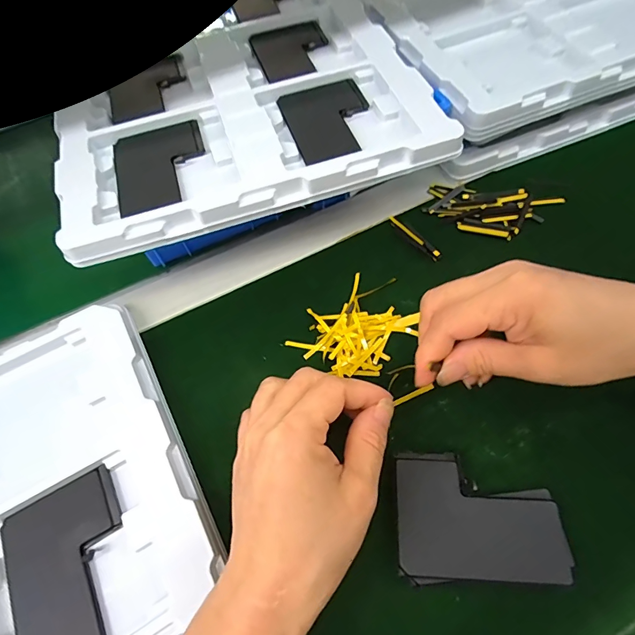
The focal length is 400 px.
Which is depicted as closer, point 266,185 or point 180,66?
point 266,185

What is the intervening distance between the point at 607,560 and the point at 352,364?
0.178 m

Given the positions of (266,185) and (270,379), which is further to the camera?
(266,185)

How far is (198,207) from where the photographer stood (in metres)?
0.260

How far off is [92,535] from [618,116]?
544mm

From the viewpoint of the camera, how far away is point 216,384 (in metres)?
0.284

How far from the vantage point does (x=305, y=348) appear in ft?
0.960

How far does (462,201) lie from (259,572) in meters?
0.312

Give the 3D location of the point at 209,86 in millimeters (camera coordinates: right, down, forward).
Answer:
(-87, -187, 324)

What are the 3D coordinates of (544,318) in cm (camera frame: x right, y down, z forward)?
(10.6, 0.0, 18.7)

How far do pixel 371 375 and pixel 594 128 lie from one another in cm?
32.4

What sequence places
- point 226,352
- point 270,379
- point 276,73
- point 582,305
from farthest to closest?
point 276,73
point 226,352
point 270,379
point 582,305

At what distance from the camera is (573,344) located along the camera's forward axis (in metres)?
0.187

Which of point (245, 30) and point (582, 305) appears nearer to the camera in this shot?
point (582, 305)

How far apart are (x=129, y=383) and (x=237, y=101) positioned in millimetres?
225

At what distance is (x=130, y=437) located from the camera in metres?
0.253

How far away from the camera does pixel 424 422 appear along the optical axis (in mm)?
263

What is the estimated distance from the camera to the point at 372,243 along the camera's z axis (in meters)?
0.336

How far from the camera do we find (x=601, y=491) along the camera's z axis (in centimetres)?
23.8

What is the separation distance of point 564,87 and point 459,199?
117 millimetres

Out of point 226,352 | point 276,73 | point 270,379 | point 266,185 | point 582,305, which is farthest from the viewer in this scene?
point 276,73

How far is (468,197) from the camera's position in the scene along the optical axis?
13.73 inches

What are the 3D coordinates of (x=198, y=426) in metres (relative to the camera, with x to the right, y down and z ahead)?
(-0.080, 0.073, 0.270)
